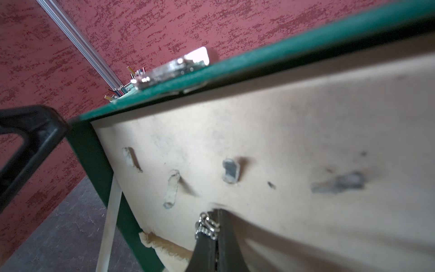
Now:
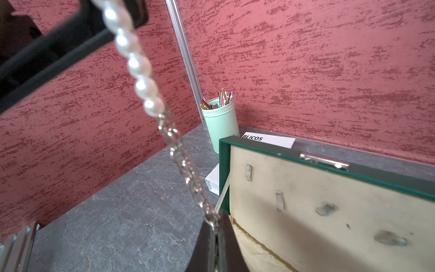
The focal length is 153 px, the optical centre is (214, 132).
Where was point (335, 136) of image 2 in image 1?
hidden
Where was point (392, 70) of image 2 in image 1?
out of view
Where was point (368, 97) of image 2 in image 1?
[283, 27]
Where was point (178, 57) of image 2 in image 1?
[70, 48]
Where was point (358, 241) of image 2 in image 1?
[292, 203]
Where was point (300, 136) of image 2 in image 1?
hidden
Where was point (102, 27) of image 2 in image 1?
moved
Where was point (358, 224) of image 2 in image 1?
[283, 174]
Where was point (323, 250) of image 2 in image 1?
[256, 233]
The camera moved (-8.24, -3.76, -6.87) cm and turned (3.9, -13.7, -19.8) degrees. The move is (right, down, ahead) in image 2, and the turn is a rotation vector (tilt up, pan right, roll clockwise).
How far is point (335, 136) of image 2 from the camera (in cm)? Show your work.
Same point in image 1: hidden, so can't triangulate
Depth by eye ≈ 44.3 cm
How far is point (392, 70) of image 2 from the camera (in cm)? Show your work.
Same point in image 1: out of view, so can't triangulate
Depth by eye ≈ 31.0 cm
